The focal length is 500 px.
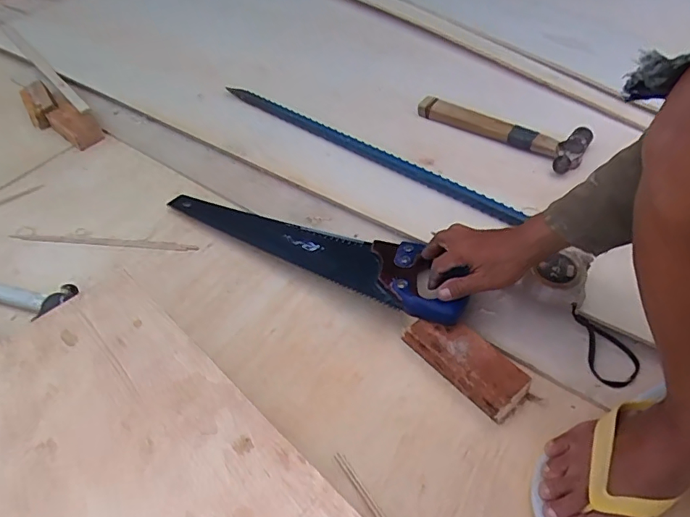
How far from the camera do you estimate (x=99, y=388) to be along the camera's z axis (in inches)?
19.35

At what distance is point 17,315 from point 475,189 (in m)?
0.712

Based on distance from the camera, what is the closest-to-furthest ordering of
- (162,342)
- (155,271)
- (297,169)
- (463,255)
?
(162,342)
(463,255)
(155,271)
(297,169)

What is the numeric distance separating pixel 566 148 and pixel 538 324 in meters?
0.341

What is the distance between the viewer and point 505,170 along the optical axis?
84.0 cm

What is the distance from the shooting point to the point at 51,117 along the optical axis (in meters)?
0.976

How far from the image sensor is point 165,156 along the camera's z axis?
0.912m

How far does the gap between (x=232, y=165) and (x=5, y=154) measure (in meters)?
0.477

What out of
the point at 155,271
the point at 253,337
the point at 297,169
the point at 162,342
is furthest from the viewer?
the point at 297,169

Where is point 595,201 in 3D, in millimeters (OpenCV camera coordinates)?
(258, -59, 517)

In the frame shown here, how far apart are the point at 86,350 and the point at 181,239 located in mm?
314

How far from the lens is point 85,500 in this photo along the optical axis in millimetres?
422

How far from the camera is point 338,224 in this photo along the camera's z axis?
80.4 centimetres

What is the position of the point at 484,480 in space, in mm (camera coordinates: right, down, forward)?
(149, 237, 537)

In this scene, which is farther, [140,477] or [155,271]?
[155,271]

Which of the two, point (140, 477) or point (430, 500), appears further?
point (430, 500)

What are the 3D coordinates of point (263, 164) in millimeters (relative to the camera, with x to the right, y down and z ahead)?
(-142, -163, 875)

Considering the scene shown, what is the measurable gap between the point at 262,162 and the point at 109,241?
11.07 inches

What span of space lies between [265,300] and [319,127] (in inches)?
14.92

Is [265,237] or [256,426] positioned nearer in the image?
[256,426]

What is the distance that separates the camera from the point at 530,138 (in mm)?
872

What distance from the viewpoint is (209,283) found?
750 millimetres

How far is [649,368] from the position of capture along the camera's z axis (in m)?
0.626
